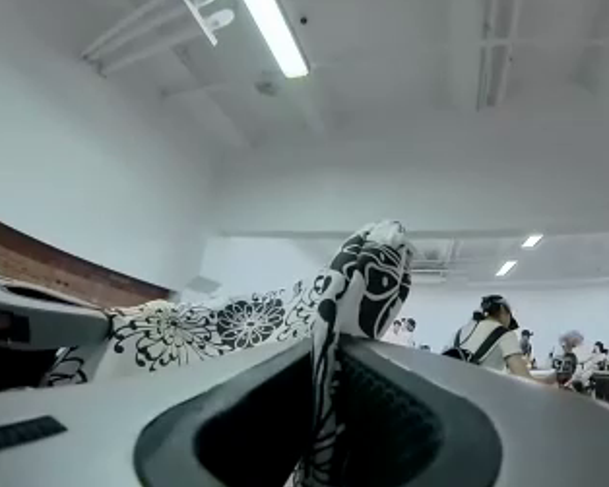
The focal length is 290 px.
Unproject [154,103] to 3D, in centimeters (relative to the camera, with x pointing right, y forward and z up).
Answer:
(-188.9, 316.4, 165.6)

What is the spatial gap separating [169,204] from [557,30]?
15.146ft

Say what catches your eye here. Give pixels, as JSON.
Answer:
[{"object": "cushion", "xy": [365, 264]}]

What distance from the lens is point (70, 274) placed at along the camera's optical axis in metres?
2.234

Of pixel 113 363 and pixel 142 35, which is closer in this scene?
pixel 113 363

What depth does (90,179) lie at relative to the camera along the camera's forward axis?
240.0 centimetres

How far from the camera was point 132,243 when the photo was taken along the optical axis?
112.65 inches

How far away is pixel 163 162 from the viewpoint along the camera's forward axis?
334.7cm

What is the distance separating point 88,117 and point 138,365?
10.266 ft

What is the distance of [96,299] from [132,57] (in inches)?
91.83

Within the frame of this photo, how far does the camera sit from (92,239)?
2.454m

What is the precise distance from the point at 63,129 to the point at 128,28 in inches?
43.63

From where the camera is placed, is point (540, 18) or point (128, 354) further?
point (540, 18)

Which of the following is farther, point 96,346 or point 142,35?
point 142,35

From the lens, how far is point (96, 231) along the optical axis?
8.151ft

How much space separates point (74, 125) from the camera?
2.193 metres

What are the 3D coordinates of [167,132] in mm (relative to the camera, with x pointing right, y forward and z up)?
(-1759, 3387, 1351)

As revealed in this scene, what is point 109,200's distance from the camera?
2.612 metres
